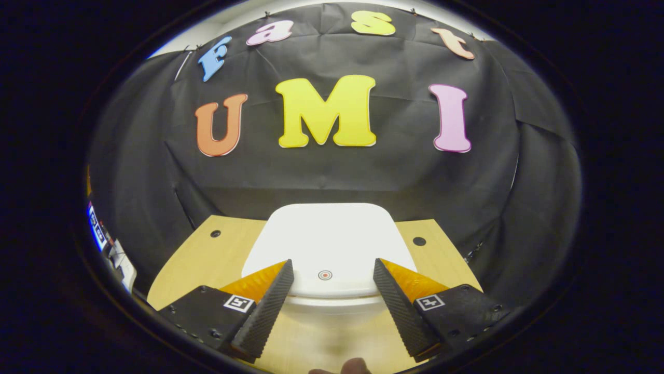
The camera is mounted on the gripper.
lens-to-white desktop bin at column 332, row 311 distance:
0.13 m
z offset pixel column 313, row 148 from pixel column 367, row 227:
0.32 m
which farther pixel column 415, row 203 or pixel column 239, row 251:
Pixel column 415, row 203
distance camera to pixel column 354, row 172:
0.57 m
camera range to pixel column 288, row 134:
0.54 m
